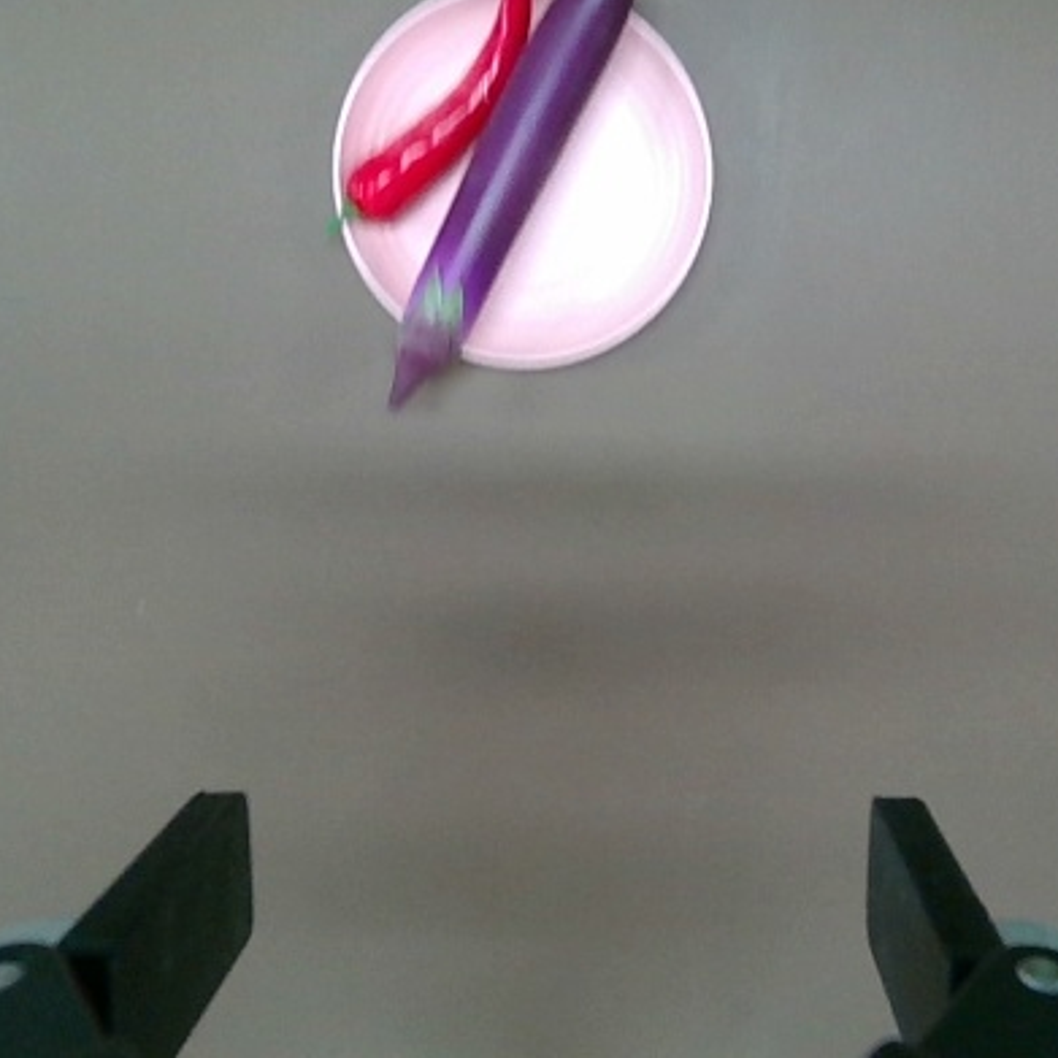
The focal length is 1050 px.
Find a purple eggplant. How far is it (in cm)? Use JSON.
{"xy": [572, 44], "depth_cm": 51.9}
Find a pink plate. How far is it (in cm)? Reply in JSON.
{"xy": [602, 258], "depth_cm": 56.9}
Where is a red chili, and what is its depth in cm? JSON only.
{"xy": [385, 185], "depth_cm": 54.3}
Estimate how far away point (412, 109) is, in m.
0.560
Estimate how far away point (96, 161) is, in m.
0.568
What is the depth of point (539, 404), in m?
0.587
